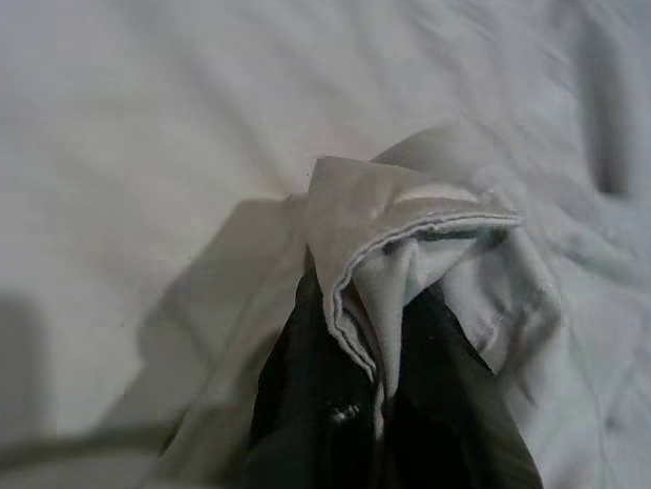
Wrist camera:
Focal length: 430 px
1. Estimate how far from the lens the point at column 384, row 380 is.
roughly 6.1 centimeters
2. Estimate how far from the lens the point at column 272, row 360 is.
roughly 6.4 centimeters
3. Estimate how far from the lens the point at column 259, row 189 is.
roughly 13.7 centimeters
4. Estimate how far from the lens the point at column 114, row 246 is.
roughly 10.8 centimeters
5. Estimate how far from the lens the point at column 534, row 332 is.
roughly 8.2 centimeters
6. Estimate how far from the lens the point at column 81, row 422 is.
roughly 9.3 centimeters
